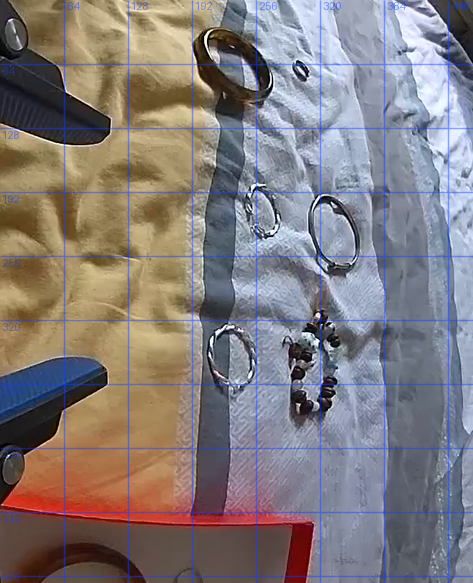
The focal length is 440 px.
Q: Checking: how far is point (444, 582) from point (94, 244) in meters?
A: About 0.593 m.
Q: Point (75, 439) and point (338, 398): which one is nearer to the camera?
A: Point (75, 439).
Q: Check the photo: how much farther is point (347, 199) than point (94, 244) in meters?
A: About 0.182 m.
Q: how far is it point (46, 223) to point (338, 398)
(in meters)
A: About 0.250 m.
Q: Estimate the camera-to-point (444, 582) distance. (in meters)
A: About 0.445 m.
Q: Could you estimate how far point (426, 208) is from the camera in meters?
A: About 0.561 m.
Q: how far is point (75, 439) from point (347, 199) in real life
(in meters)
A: About 0.319 m.
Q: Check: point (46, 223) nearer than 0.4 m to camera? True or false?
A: True.
